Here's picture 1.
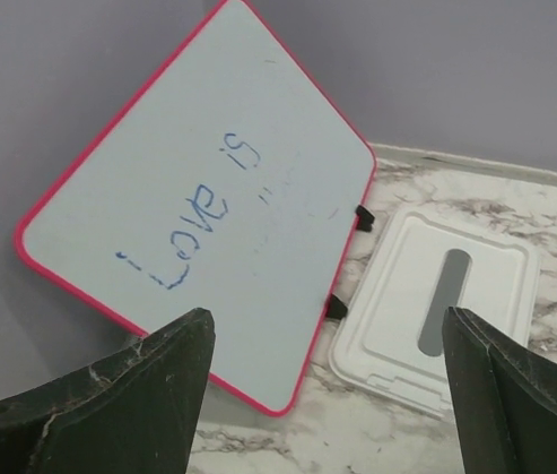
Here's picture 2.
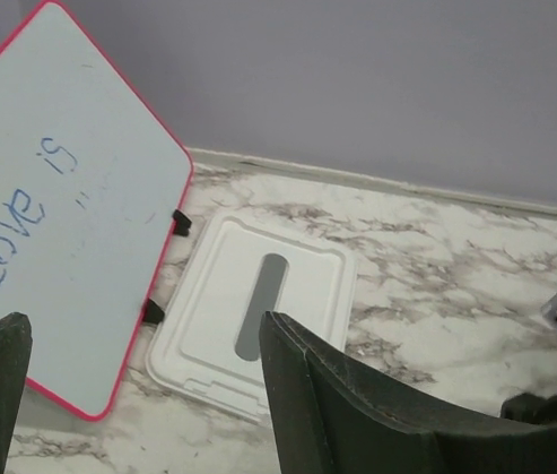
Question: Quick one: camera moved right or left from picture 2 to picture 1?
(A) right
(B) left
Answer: (B) left

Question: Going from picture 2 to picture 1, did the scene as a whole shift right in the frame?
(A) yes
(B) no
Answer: (A) yes

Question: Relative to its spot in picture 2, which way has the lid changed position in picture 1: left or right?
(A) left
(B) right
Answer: (B) right

